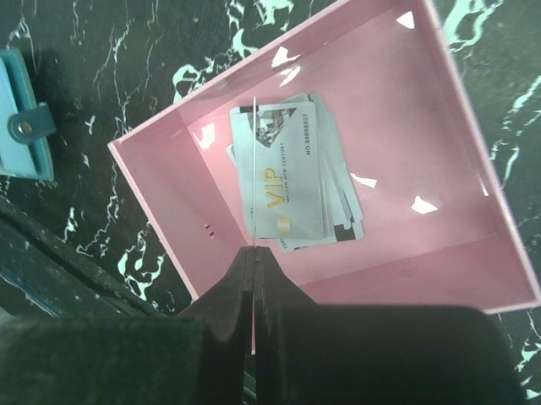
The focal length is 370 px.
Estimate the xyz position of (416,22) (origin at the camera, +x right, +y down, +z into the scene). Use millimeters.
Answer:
(78, -97, 199)

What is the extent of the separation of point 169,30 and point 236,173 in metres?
0.106

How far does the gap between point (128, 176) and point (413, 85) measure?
0.168 meters

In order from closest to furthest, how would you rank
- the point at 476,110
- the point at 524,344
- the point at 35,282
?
the point at 476,110 → the point at 524,344 → the point at 35,282

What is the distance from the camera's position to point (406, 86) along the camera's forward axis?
0.688 ft

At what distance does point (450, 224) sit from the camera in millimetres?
225

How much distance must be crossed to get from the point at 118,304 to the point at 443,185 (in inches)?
12.27

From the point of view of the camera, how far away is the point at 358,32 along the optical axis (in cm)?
20.9

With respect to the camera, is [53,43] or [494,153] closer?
[494,153]

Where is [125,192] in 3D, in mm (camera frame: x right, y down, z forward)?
(-123, -8, 306)

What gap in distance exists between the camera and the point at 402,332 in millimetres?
33

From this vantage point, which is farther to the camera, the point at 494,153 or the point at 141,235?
the point at 141,235

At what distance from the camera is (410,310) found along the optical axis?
3.4 centimetres

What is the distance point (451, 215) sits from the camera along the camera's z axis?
8.80 inches

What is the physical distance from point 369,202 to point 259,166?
75 millimetres

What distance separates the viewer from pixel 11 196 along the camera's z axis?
0.356 metres

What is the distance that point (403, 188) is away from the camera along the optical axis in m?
0.227

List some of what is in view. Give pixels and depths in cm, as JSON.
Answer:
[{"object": "card", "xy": [254, 169], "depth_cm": 24.1}]
